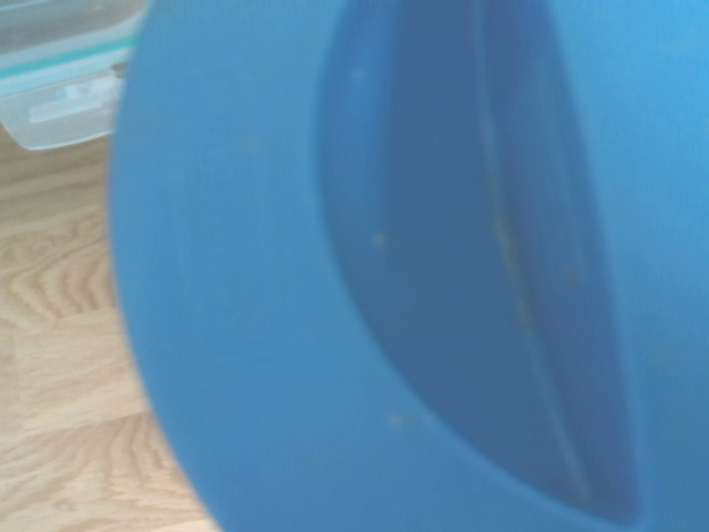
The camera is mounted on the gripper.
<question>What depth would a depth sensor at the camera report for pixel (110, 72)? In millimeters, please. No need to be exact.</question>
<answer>283</answer>
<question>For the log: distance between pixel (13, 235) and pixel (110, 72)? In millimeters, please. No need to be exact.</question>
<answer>98</answer>
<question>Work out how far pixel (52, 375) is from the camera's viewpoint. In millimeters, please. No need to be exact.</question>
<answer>311</answer>
